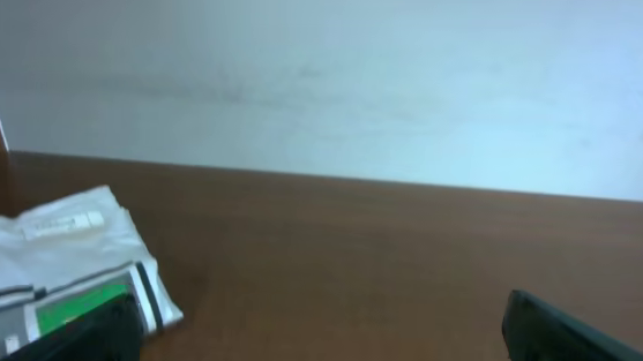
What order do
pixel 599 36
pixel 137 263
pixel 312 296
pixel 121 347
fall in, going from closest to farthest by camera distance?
1. pixel 121 347
2. pixel 137 263
3. pixel 312 296
4. pixel 599 36

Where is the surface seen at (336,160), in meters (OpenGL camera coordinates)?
(0.025, 0.033, -0.635)

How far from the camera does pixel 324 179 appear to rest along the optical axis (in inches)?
24.83

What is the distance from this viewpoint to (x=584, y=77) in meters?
0.565

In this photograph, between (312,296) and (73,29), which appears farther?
(73,29)

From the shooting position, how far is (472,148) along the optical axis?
24.32 inches

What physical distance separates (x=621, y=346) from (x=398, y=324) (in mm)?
308

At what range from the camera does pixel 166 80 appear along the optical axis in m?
0.585

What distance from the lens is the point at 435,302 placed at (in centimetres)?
38.2

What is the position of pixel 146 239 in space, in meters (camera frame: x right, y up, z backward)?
(-0.207, -0.070, -0.444)

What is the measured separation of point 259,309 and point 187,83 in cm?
38.8

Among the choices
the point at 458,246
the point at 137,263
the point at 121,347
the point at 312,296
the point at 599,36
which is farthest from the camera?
the point at 599,36

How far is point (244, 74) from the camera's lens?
579 millimetres

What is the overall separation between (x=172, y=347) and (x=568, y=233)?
53.0 cm

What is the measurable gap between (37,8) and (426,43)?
1.884 feet

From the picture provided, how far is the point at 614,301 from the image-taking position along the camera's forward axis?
1.325 feet

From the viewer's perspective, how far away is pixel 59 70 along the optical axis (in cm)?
58.4

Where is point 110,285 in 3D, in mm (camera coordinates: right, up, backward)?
(-171, -85, -303)

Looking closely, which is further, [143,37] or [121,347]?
[143,37]

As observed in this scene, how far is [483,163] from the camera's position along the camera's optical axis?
24.71 inches

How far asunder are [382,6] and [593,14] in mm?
305

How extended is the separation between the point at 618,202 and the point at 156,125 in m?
0.796
